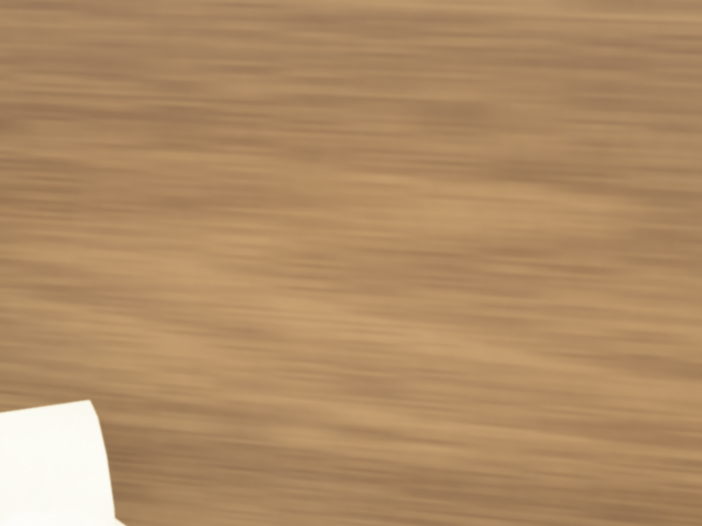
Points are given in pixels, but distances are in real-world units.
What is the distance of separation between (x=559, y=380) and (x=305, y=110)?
0.449ft

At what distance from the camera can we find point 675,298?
25.6 cm

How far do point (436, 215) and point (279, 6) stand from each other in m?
0.092

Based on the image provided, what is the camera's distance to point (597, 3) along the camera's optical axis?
24.0 centimetres

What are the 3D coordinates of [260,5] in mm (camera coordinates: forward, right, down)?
(254, -32, -90)

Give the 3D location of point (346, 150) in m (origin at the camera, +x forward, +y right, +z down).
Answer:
(0.261, -0.002, -0.041)

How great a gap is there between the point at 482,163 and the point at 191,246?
0.113 m

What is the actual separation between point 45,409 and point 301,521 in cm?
11.0

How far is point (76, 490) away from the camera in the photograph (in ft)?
0.736

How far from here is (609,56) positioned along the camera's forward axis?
0.243 m

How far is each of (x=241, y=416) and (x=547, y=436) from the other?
0.120 m

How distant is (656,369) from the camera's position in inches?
10.32

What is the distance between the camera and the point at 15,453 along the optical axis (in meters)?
0.225

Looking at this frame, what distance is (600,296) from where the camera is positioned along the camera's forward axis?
0.851 feet

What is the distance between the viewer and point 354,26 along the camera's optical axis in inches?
9.91

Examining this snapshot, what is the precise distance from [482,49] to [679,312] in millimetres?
117

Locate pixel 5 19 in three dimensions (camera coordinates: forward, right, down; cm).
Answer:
(26.7, -12.7, -8.9)

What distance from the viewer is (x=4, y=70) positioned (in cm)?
27.1
